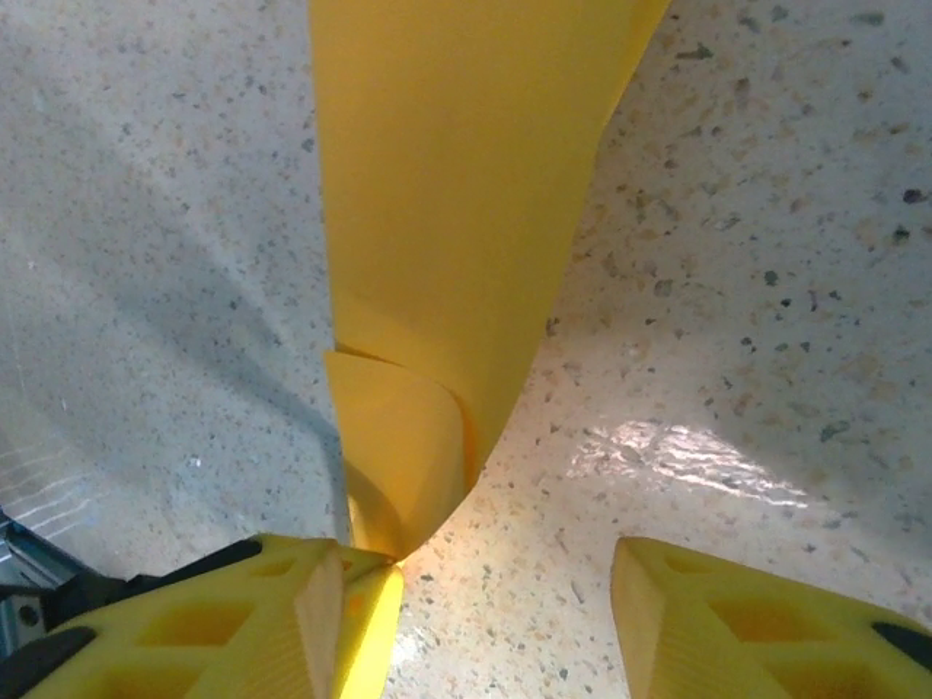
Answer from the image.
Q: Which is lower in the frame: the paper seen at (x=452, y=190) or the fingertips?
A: the fingertips
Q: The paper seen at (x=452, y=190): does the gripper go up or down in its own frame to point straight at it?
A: up
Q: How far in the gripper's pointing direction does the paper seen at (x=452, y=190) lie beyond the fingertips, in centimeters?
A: 6 cm
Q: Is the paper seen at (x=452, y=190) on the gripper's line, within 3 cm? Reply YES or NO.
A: NO
